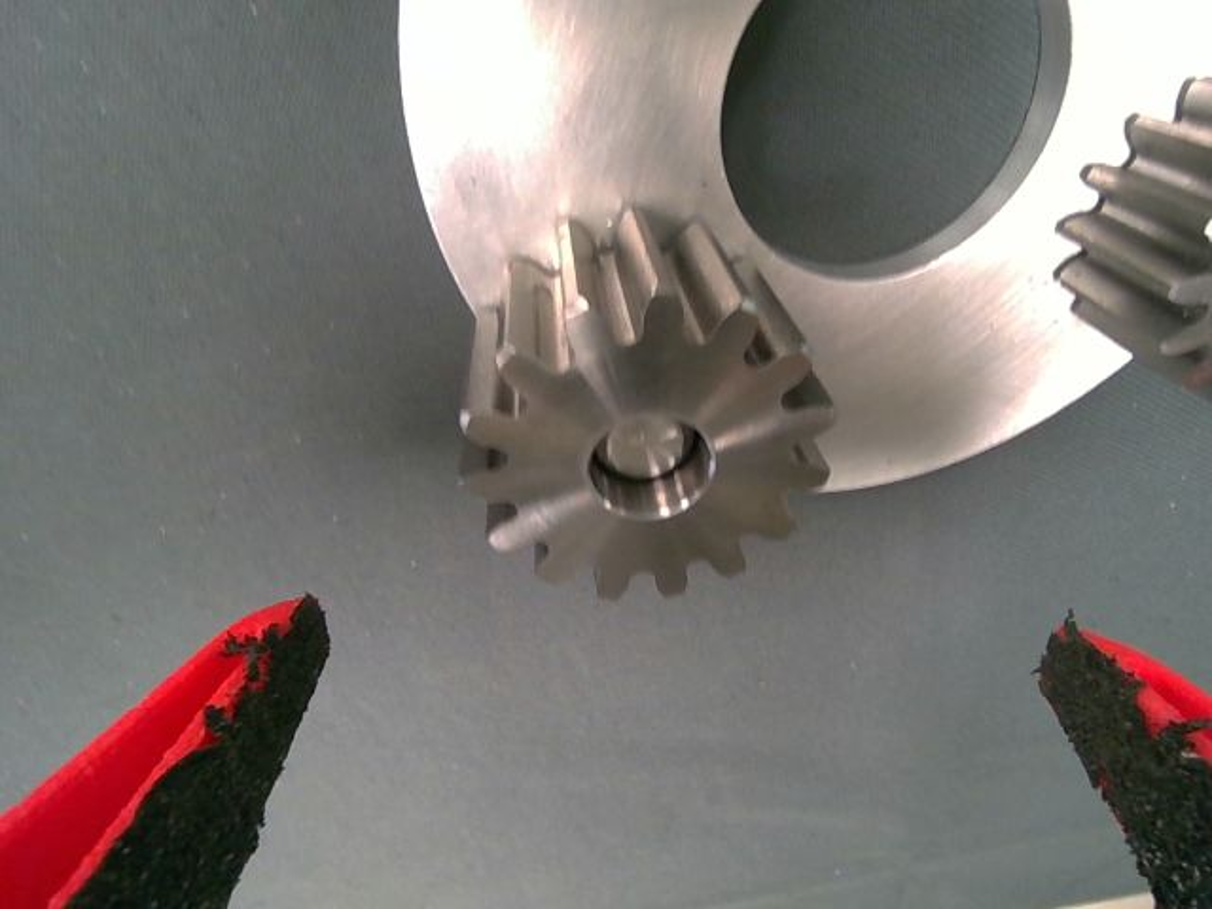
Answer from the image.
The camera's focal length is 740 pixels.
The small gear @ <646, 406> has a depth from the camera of 91 millimeters.
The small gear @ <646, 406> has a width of 46 millimeters.
